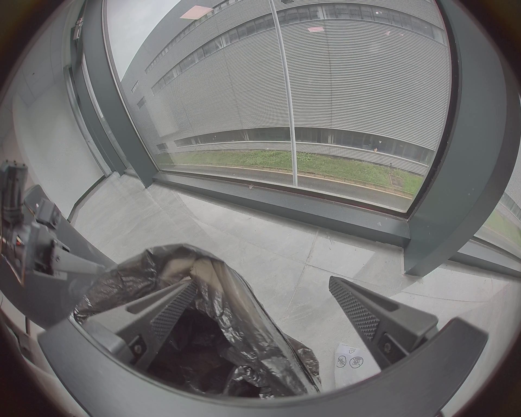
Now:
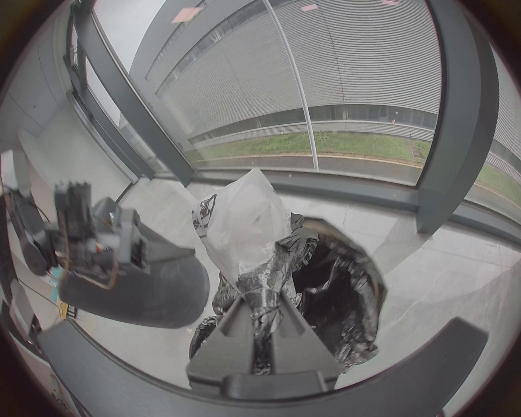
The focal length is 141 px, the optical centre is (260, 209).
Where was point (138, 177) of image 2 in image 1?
[112, 171]
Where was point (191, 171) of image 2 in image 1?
[156, 172]
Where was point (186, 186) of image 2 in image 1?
[146, 186]
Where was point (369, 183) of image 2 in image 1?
[348, 206]
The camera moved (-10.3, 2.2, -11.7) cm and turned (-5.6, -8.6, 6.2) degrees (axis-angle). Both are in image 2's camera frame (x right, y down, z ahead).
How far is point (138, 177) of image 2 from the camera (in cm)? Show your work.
Same point in image 1: (112, 171)
Lens distortion: too large to triangulate
Depth by eye: about 248.6 cm
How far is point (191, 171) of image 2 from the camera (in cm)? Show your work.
Same point in image 1: (156, 172)
Lens distortion: too large to triangulate
Depth by eye: about 104.7 cm
